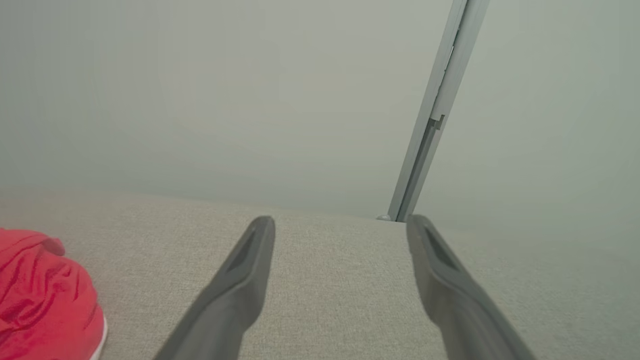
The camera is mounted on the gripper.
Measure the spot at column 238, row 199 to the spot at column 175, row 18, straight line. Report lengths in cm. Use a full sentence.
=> The spot at column 238, row 199 and the spot at column 175, row 18 sit about 35.8 centimeters from each other.
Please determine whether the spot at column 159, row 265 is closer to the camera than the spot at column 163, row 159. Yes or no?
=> yes
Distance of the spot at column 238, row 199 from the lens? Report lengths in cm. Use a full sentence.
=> From where the picture was taken, the spot at column 238, row 199 is about 74.1 centimeters away.
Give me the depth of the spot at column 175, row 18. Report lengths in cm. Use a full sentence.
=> The camera sees the spot at column 175, row 18 at a depth of 59.8 centimeters.
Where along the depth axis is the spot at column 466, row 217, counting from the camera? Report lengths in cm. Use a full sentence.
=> The picture puts the spot at column 466, row 217 at a depth of 83.7 centimeters.
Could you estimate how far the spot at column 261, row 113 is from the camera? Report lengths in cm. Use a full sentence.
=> From the lens, the spot at column 261, row 113 is about 67.9 centimeters away.
